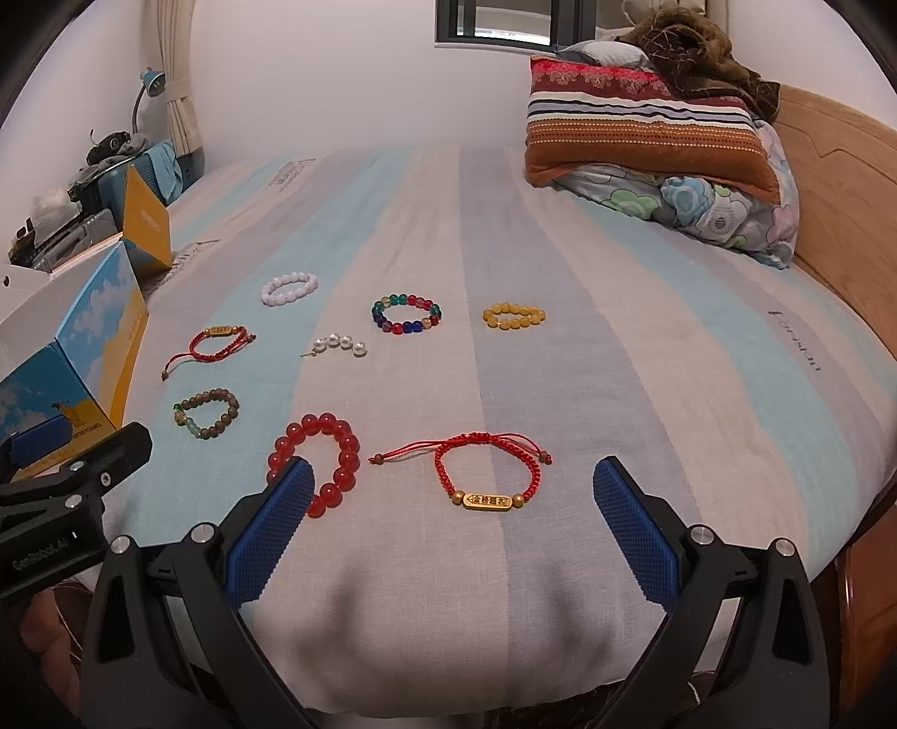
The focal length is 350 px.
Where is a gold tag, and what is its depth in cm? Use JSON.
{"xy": [484, 502], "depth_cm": 19.7}
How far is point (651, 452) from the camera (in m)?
0.226
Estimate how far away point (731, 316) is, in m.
0.375
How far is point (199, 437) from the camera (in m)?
0.215
